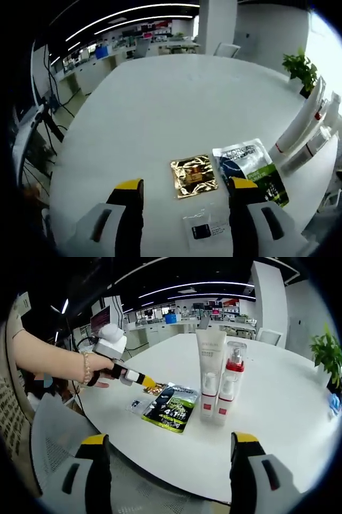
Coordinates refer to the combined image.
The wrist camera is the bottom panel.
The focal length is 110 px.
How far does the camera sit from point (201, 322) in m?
1.889

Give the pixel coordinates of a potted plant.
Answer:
[326,353]

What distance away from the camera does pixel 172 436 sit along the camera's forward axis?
223 millimetres

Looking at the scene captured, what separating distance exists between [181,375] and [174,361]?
0.465ft

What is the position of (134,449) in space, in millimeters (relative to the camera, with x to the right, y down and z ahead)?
(-76, 139, 205)

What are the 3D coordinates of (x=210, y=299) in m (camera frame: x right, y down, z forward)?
(1.951, -4.146, 3.983)

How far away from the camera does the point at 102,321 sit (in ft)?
1.663

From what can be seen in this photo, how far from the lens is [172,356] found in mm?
594

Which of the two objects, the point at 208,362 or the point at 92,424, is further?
the point at 92,424

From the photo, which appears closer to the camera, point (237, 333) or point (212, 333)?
point (212, 333)

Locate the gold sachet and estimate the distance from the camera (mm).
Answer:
(155, 389), 371 mm

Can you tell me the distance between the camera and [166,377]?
0.427 meters

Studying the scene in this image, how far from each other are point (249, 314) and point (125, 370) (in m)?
5.864

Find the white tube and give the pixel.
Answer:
(210,372)

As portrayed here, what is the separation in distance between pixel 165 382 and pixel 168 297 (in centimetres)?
602.3

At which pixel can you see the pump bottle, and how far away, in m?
(229, 385), 0.167 m

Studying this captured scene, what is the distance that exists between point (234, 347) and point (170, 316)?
2.769 m

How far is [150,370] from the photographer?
1.618 ft

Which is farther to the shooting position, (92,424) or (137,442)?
(92,424)

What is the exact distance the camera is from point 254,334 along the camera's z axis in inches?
72.88

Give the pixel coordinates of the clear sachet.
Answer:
[137,404]

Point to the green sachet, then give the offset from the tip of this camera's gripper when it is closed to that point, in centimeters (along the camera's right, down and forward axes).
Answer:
(171,407), offset (-0.7, 0.3, 16.5)

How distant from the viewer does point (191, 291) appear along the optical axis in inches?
151.36
